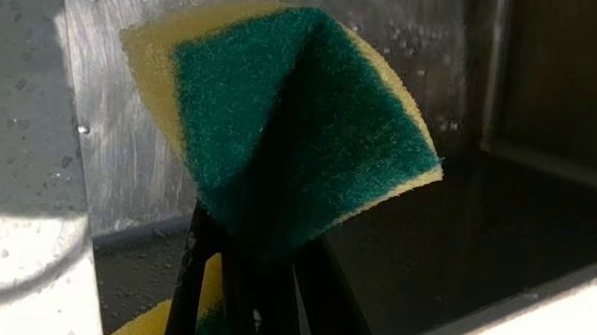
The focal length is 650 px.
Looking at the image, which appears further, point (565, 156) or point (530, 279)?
point (565, 156)

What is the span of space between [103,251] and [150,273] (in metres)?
0.049

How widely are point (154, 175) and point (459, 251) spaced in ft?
0.744

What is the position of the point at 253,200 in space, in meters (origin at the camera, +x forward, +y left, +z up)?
(0.103, 0.008, -0.005)

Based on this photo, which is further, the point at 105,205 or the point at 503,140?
the point at 503,140

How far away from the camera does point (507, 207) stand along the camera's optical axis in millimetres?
561

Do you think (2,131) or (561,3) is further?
(561,3)

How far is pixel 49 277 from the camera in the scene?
215 mm

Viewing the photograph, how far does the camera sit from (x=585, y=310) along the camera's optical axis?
1.480ft

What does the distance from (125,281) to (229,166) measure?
0.338 meters

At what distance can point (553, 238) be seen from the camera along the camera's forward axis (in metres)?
0.507

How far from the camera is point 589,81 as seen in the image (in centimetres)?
60.0

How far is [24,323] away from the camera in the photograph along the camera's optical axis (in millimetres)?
213

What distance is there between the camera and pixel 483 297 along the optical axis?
1.382 feet

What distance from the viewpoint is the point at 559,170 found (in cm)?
62.7

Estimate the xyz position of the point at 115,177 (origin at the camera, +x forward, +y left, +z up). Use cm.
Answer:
(45.2, 13.2, -0.7)
